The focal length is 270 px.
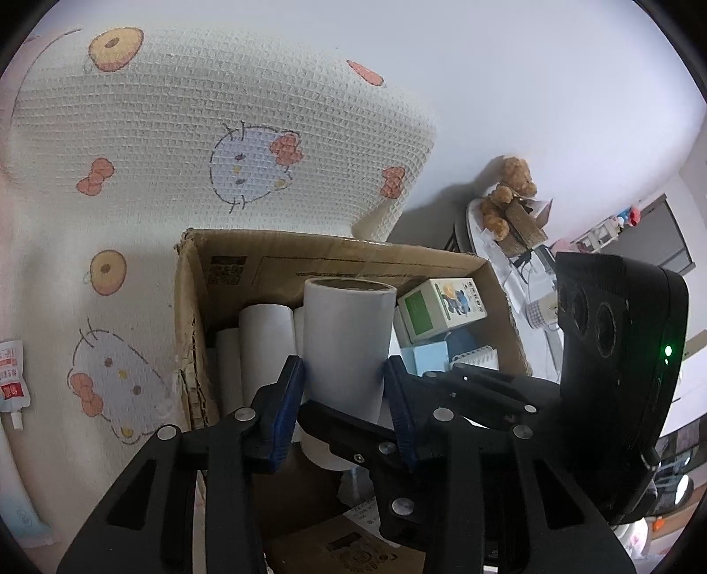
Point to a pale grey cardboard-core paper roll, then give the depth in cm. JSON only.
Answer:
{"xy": [347, 340], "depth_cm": 10.8}

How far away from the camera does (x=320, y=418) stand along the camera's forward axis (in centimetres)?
10.7

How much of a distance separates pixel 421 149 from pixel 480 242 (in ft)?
1.142

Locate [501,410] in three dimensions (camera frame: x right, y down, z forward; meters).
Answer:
(0.079, 0.060, 0.115)

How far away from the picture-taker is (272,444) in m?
0.068

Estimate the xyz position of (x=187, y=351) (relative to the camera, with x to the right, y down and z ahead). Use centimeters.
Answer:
(-6.5, 2.3, 9.5)

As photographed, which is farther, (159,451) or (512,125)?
(512,125)

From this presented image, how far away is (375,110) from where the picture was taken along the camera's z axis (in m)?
0.245

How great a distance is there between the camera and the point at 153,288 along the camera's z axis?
254mm

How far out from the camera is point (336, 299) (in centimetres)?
10.6

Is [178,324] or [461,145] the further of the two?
[461,145]

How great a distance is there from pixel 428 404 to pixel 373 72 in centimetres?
34.2

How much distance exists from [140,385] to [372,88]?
0.397 metres

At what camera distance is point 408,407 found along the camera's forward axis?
3.25 inches

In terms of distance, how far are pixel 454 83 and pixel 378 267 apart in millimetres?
411

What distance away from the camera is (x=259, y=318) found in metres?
0.183

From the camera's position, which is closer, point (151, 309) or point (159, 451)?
point (159, 451)

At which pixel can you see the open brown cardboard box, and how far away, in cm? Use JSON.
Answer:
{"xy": [195, 309], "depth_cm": 11.1}

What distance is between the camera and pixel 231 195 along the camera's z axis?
30.0cm
